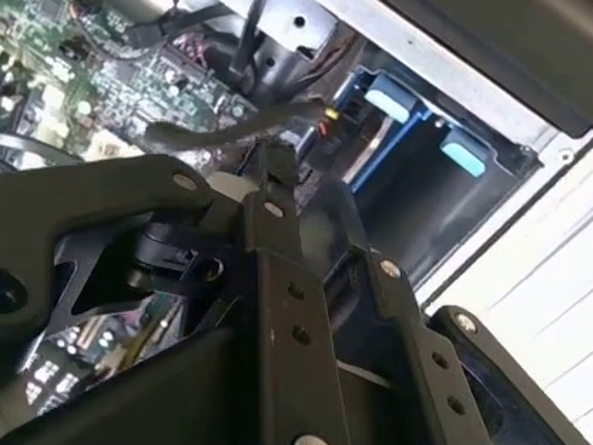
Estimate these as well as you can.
[request] Am I right that the spot at (486, 206) is closer to the camera than the spot at (525, 422), or not?
[reply] no
[request] Depth to the spot at (183, 415), please.
[reply] Seen from the camera, the spot at (183, 415) lies at a depth of 6.9 centimetres.
[request] Does the spot at (207, 303) appear closer to the camera than the spot at (563, 355) in this picture?
[reply] yes
[request] Of the spot at (74, 428) and the spot at (344, 120), which sits deeper in the scene?
[reply] Between the spot at (344, 120) and the spot at (74, 428), the one that lies farther from the camera is the spot at (344, 120).
[request] I'm wondering how far the spot at (207, 303) is from the spot at (486, 206).
[reply] The straight-line distance between the spot at (486, 206) and the spot at (207, 303) is 13.8 centimetres.
